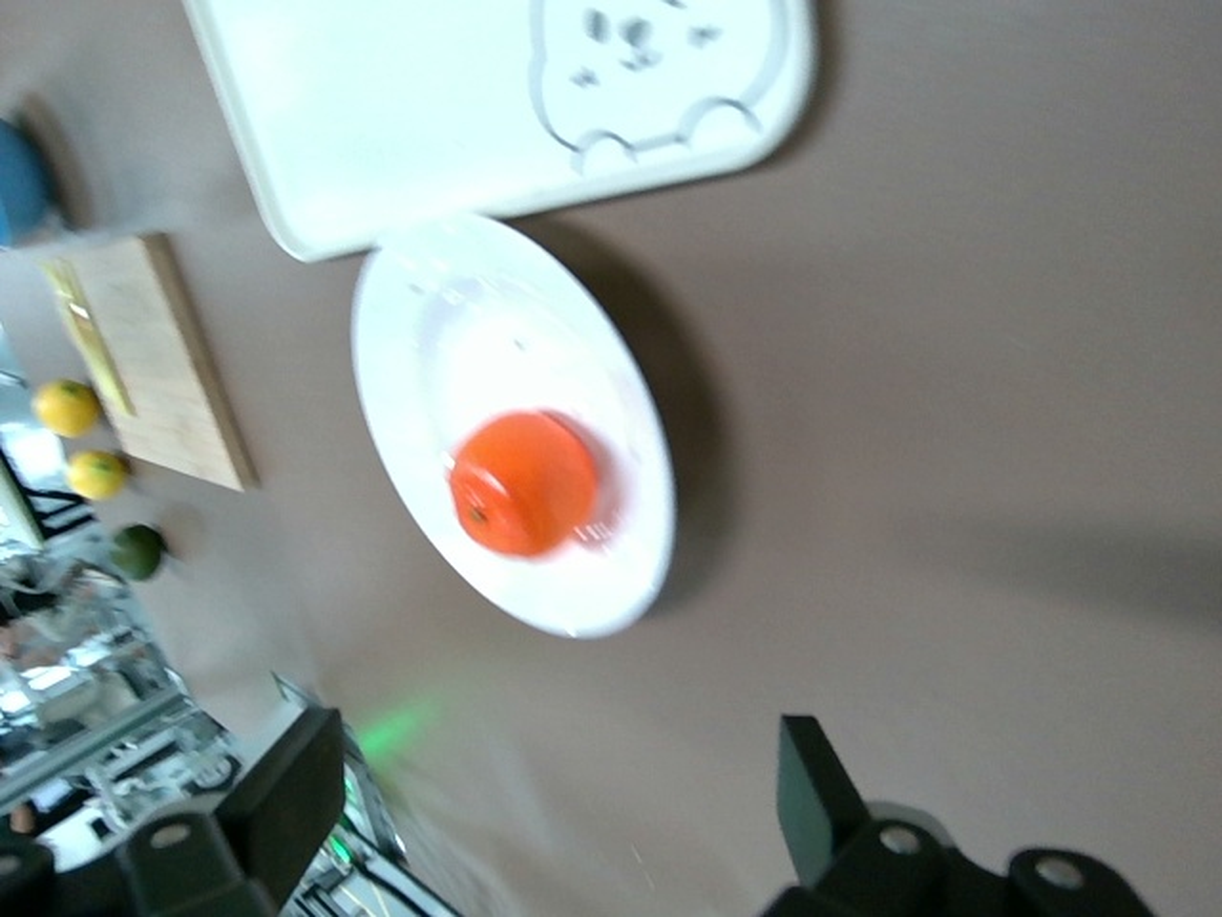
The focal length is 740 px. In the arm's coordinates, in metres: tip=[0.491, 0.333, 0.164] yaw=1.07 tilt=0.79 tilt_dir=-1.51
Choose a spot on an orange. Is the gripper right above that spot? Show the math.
Orange: pixel (524, 478)
Where the gripper would land: (873, 449)
Offset right in the image ≈ -0.137 m
Offset up in the image ≈ -0.039 m
Image right, in the arm's axes = (cos(yaw), sin(yaw)) = (cos(1.07), sin(1.07)) = (0.480, 0.877)
Image up, in the arm's axes = (-sin(yaw), cos(yaw)) = (-0.877, 0.480)
Move = offset right × image right + offset up × image up = -0.137 × (0.480, 0.877) + (-0.039) × (-0.877, 0.480) = (-0.032, -0.139) m
Goal = tip + move = (0.491, 0.333) + (-0.032, -0.139) = (0.459, 0.194) m
Distance to move = √((-0.032)² + (-0.139)²) = 0.143 m
Lined up (within 0.02 m)? 0.143 ≥ 0.02, so no
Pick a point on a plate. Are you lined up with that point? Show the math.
Plate: pixel (472, 325)
Where the gripper would land: (873, 449)
Offset right in the image ≈ -0.207 m
Offset up in the image ≈ 0.010 m
Image right, in the arm's axes = (cos(yaw), sin(yaw)) = (cos(1.07), sin(1.07)) = (0.480, 0.877)
Image up, in the arm's axes = (-sin(yaw), cos(yaw)) = (-0.877, 0.480)
Move = offset right × image right + offset up × image up = -0.207 × (0.480, 0.877) + 0.010 × (-0.877, 0.480) = (-0.108, -0.177) m
Goal = tip + move = (0.491, 0.333) + (-0.108, -0.177) = (0.383, 0.156) m
Distance to move = √((-0.108)² + (-0.177)²) = 0.207 m
Lined up (within 0.02 m)? 0.207 ≥ 0.02, so no
